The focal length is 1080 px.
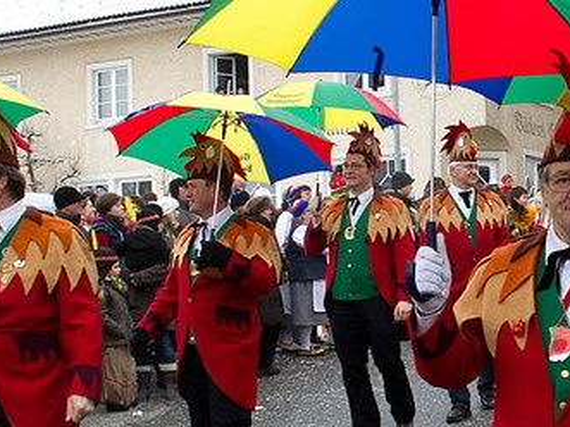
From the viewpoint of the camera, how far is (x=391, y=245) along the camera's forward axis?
25.3 feet

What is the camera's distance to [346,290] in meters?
7.62

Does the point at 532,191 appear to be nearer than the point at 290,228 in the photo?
No

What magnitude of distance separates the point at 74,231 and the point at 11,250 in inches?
12.3

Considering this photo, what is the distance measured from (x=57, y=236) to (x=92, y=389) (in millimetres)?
744

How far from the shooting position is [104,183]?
25.4 m

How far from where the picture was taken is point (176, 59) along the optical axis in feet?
79.0

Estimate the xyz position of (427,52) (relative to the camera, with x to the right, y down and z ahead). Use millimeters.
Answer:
(580, -653, 4360)

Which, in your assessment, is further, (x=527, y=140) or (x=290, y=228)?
(x=527, y=140)

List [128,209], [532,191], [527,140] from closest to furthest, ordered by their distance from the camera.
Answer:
1. [128,209]
2. [532,191]
3. [527,140]

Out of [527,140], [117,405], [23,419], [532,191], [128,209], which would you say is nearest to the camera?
[23,419]

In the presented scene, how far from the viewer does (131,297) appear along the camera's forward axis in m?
10.2

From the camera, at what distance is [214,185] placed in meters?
6.33

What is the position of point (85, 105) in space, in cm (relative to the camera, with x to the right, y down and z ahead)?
(-461, -249, 2532)

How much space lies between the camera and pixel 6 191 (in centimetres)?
509

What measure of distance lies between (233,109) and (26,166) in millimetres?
19152

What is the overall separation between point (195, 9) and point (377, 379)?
13.8 metres

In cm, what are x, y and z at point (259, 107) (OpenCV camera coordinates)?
(-15, -64, 651)

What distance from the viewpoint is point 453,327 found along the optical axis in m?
3.38

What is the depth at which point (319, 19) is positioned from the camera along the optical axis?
4.35 meters

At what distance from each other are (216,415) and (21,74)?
2168 centimetres

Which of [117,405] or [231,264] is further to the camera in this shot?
[117,405]

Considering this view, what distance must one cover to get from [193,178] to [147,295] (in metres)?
4.06
